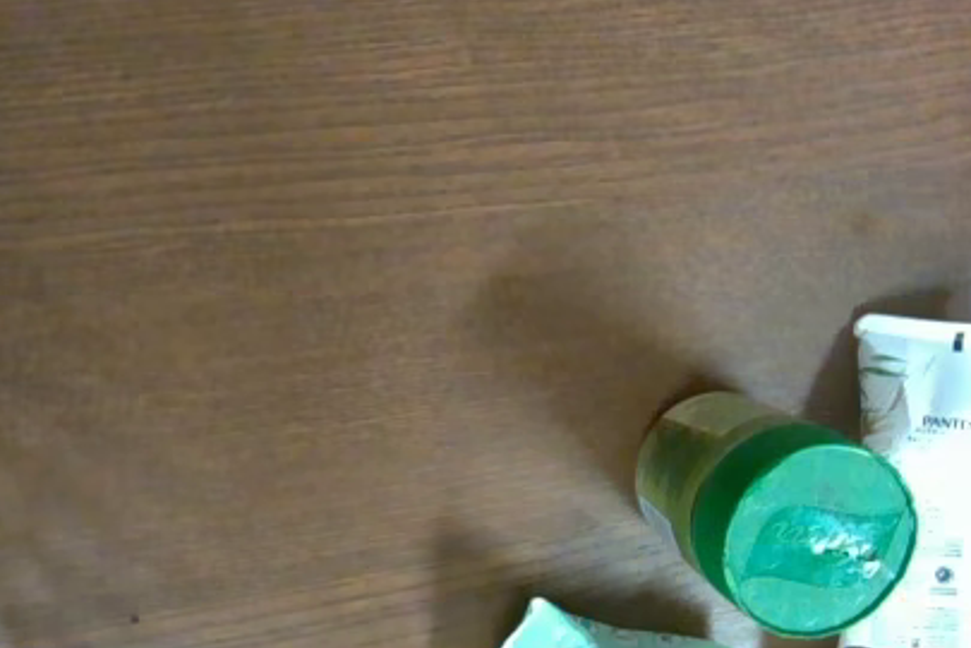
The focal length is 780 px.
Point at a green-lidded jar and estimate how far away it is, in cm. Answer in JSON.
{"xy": [777, 505], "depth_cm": 23.9}
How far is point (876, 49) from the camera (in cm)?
29.3
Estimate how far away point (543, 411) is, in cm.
31.2
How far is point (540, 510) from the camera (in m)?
0.320
